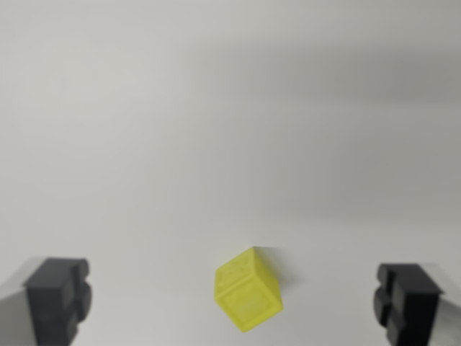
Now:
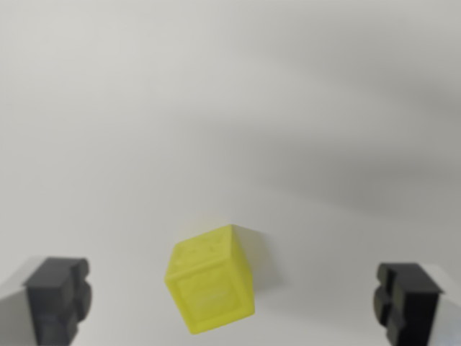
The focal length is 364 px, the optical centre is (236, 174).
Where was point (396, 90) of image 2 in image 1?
[348, 125]
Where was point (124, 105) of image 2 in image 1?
[156, 183]
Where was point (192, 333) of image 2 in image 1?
[243, 332]
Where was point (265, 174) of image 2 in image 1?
[268, 206]
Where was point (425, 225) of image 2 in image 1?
[399, 214]
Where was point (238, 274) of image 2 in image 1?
[264, 284]
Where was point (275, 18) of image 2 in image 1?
[246, 99]
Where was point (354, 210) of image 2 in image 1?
[341, 215]
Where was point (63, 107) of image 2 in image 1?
[116, 194]
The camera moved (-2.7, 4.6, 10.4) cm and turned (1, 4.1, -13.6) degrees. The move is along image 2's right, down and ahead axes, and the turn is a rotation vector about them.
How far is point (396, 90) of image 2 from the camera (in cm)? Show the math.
In image 1: (348, 125)
Lens distortion: small
With the camera's turn undone = (348, 125) rotated by (-1, -4.1, 13.6) degrees = (328, 156)
Shift in x = 328 − 396 = -68 px
Pixels from centre = 328 − 236 = 92 px
Depth = (focal length × move right − pixels from centre × move ahead) / shift = (364 × (-2.7) − 92 × 10.4) / (-68) = (-982.8 − 956.8) / (-68) = -1939.6 / (-68) = 28.5 cm
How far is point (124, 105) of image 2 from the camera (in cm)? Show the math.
In image 1: (156, 183)
Lens distortion: small
With the camera's turn undone = (156, 183) rotated by (-1, -4.1, 13.6) degrees = (128, 167)
Shift in y = 167 − 105 = 62 px
Pixels from centre = 167 − 174 = -7 px
Depth = (focal length × move down − pixels from centre × move ahead) / shift = (364 × 4.6 − (-7) × 10.4) / 62 = (1674.4 − (-72.8)) / 62 = 1747.2 / 62 = 28.2 cm
